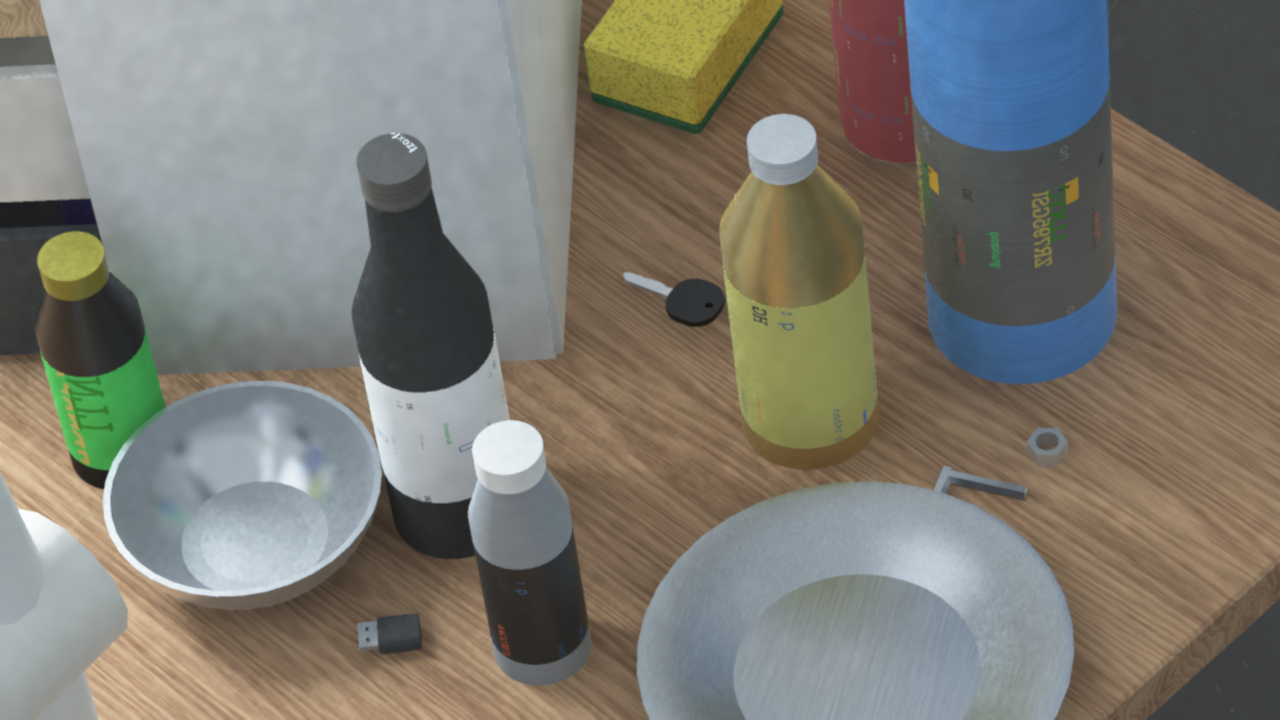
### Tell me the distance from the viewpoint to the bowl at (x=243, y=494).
about 2.24 m

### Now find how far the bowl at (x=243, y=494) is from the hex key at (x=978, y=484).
about 0.34 m

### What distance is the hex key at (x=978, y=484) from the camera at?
about 2.20 m

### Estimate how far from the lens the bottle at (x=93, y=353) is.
about 2.18 m

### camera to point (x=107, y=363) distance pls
about 2.19 m

